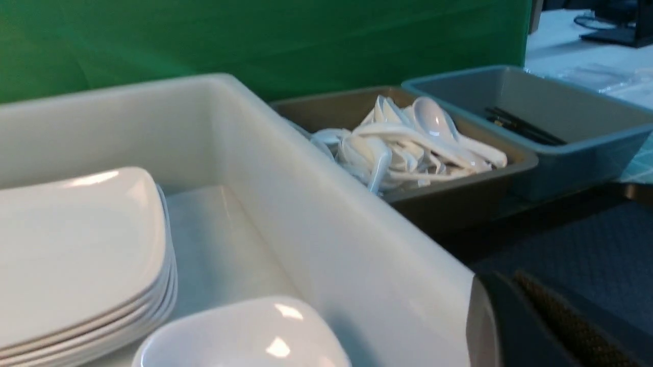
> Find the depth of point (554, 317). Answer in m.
0.095 m
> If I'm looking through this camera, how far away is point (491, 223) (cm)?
51.5 cm
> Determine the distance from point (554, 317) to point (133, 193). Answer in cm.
46.7 cm
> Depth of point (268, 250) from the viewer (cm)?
48.8 cm
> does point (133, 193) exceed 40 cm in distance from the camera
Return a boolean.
true
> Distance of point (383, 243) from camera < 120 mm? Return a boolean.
false
